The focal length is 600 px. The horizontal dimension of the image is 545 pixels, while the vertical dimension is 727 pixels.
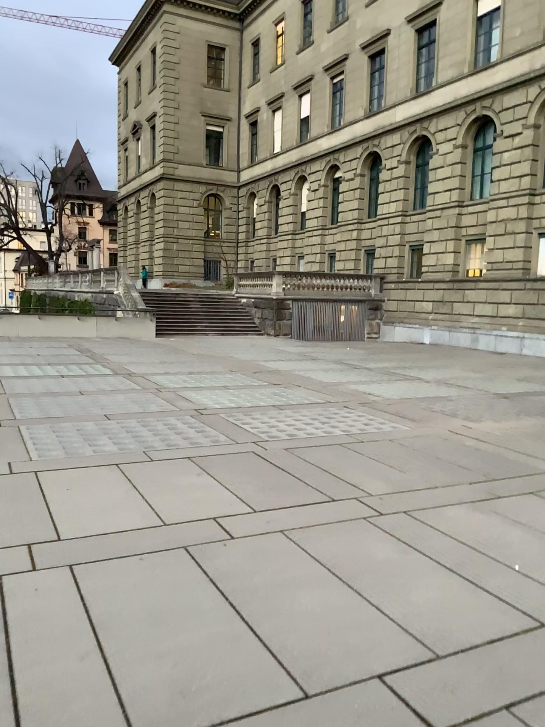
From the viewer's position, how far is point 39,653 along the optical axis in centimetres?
279

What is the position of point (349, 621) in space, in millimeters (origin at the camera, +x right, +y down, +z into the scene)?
(415, 1420, 3213)

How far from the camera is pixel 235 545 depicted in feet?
13.5

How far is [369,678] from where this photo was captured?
2.73 m

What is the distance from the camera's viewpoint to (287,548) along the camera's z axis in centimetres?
411

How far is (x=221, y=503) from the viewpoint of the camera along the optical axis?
16.0 feet

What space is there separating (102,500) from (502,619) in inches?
117

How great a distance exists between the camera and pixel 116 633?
3.00 metres

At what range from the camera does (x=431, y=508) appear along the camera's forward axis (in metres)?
4.99

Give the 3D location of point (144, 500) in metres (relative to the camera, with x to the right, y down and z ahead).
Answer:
(-1.01, 1.15, 4.80)

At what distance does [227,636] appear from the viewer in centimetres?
302

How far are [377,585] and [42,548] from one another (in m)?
2.15

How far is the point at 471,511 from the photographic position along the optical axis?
16.3 feet

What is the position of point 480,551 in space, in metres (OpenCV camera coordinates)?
(1.45, 1.36, 4.20)
